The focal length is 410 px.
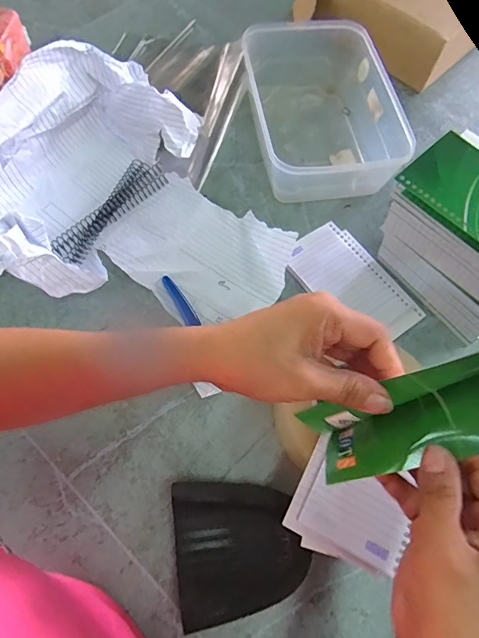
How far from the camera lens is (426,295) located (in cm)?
43.1

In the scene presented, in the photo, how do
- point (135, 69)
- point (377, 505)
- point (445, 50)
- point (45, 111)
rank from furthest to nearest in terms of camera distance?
point (445, 50), point (135, 69), point (45, 111), point (377, 505)

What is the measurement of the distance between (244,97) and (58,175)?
0.858 ft

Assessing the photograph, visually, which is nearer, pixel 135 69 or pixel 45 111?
pixel 45 111

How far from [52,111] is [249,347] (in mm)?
359

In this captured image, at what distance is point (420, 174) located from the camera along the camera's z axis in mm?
347

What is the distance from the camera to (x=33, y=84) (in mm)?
394

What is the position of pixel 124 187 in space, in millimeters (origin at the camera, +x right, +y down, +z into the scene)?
(-130, -149, 464)

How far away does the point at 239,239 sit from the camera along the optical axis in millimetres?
450

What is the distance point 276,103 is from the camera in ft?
1.794

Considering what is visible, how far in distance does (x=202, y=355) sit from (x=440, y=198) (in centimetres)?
24.4

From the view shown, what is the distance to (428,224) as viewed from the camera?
14.34 inches

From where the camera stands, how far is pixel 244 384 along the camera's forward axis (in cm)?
23.0

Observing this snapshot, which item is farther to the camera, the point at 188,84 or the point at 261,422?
the point at 188,84

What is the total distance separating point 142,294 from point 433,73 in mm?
500

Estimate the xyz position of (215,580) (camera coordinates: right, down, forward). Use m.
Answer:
(-0.018, 0.198, 0.312)

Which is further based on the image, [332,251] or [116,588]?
[332,251]

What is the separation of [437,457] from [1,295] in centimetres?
41.1

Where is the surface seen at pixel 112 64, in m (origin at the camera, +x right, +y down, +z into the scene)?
(-0.134, -0.270, 0.436)

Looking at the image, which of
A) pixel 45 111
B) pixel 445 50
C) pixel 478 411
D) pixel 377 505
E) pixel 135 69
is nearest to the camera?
pixel 478 411

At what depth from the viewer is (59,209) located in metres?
0.458

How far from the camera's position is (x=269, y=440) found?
0.373m

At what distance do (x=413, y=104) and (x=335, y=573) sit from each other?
0.587 meters
